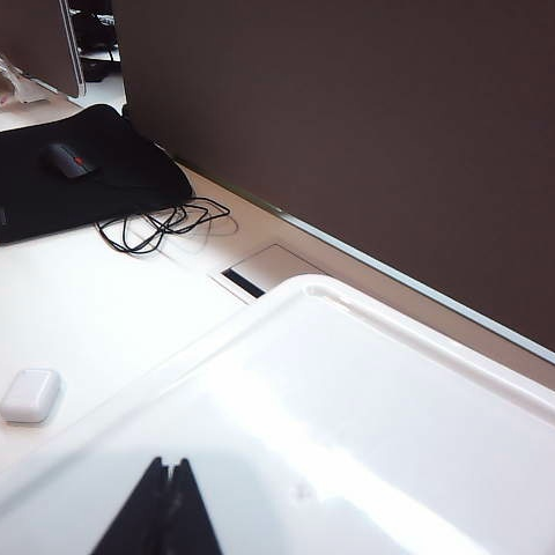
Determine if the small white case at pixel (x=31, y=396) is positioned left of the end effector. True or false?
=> true
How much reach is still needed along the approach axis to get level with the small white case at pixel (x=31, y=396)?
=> 11.1 in forward.
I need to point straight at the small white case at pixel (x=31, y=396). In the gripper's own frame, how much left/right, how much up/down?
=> 6.6 in left, 10.2 in down.
